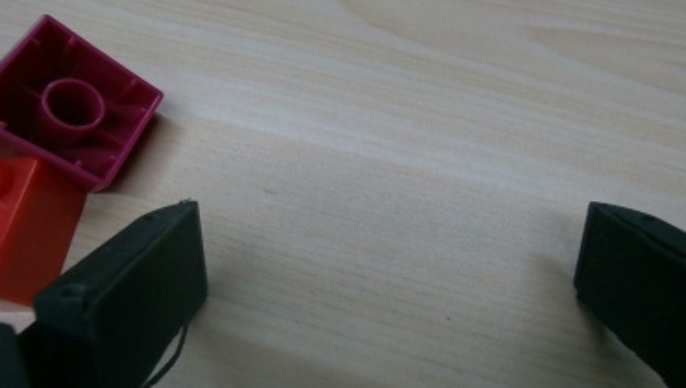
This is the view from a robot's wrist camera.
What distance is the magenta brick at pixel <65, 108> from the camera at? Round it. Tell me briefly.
Looks like 4 inches.
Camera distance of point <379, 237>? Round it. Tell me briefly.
4 inches.
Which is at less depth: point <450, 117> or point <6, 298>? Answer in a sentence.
Pretty sure it's point <6, 298>.
